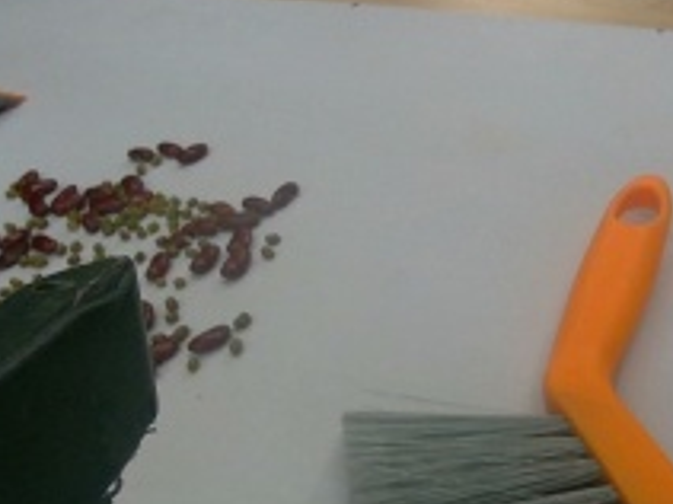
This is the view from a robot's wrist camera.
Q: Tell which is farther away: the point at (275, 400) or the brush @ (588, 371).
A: The more distant is the point at (275, 400).
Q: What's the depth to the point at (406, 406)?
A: It's roughly 21.1 cm from the lens.
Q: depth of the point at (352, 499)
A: The point at (352, 499) sits about 18.9 cm away.
